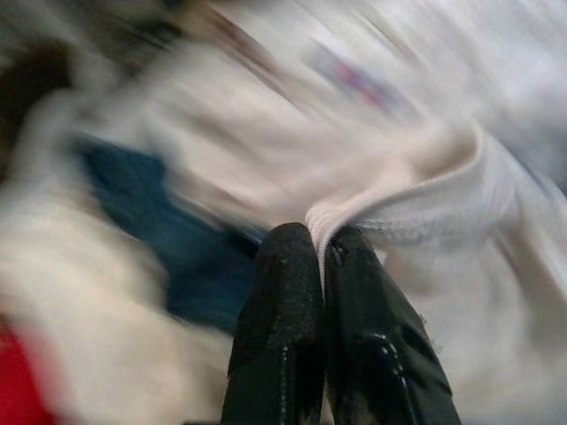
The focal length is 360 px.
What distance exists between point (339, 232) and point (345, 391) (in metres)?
0.03

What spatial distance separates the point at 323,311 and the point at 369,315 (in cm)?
1.0

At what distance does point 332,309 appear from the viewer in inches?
2.66

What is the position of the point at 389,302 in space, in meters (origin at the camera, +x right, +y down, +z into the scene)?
(0.018, 0.016, 0.063)

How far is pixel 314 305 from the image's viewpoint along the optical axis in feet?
0.22

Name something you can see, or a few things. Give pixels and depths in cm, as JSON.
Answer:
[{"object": "white garment", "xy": [424, 221], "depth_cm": 10.1}]

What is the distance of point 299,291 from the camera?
0.07 m

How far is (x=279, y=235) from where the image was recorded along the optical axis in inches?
3.22

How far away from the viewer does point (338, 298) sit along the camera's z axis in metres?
0.07

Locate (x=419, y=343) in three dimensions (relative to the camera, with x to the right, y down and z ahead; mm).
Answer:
(22, 22, 60)

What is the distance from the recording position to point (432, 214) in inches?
4.03

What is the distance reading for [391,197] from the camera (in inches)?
3.58

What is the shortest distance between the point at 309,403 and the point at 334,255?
29 millimetres

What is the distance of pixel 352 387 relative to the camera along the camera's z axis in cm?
6.2
